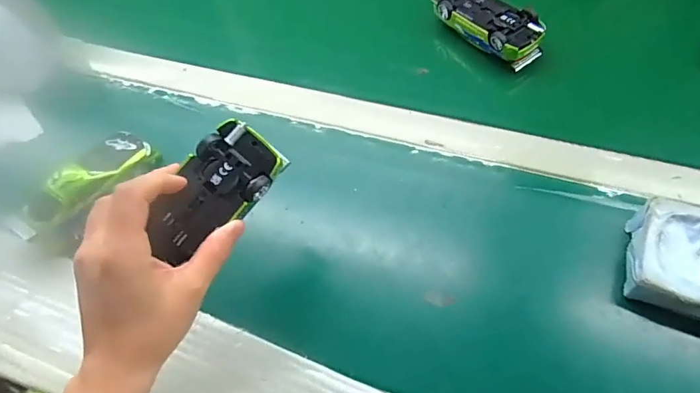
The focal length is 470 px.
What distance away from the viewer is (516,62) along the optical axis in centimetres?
47.4

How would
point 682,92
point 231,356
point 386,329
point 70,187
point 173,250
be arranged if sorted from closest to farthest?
point 173,250, point 231,356, point 70,187, point 682,92, point 386,329

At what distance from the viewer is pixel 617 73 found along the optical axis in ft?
1.85

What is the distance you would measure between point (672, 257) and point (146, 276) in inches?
14.27

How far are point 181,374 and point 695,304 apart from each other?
38.2cm

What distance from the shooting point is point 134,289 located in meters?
0.28

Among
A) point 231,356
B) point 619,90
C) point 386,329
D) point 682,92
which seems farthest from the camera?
point 386,329

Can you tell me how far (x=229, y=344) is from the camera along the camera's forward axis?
0.38 m

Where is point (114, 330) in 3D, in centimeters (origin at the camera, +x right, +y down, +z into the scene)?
(-13.3, 7.6, 27.9)

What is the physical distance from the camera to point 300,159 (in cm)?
65.6

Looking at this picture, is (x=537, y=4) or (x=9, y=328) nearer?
(x=9, y=328)

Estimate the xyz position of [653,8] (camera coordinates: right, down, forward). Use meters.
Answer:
(0.352, -0.218, 0.515)

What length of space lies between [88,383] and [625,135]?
60.8 cm

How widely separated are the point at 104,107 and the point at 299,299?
0.39 m

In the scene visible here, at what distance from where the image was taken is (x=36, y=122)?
0.67 meters

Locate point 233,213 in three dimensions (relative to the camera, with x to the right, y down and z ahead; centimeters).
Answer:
(-7.9, 1.2, 32.7)

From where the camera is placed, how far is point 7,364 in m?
0.40

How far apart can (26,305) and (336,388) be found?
0.28 m

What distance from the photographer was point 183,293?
29.8 cm

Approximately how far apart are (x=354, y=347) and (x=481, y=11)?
1.524 feet

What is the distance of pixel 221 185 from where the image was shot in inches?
12.86

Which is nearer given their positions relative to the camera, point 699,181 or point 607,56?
point 699,181

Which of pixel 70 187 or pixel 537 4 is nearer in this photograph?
pixel 70 187
